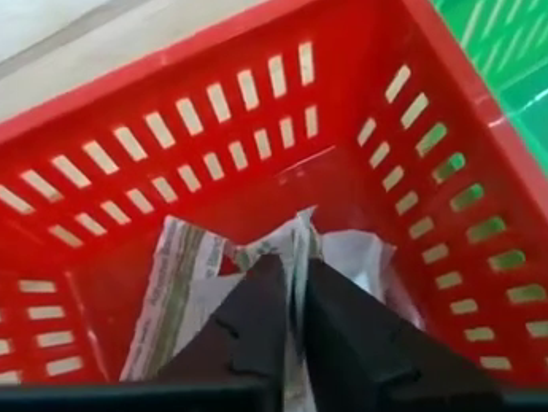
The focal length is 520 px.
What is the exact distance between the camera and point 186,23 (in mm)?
162

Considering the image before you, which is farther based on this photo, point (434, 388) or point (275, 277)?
point (275, 277)

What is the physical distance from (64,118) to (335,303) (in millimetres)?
60

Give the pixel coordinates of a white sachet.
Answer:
(297, 244)

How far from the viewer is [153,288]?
0.423 feet

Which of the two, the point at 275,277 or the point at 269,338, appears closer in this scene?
the point at 269,338

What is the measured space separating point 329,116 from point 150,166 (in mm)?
47

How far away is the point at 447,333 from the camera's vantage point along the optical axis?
0.134 meters

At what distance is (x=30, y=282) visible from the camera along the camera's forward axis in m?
0.122

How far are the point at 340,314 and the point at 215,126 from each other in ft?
0.181

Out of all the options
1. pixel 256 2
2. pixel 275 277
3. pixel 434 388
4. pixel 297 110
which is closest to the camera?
pixel 434 388

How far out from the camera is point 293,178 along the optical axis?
145mm

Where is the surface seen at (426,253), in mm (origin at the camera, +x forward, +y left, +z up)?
(130, -38, -12)

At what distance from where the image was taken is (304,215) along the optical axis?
0.139 meters

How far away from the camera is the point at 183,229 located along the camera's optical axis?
5.05 inches

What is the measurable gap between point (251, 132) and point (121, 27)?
0.070 meters

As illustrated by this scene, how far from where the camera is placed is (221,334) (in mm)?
71

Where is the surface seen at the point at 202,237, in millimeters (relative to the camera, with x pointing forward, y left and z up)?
(126, 18, -8)

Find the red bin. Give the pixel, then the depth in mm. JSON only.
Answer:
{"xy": [119, 185], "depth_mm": 119}
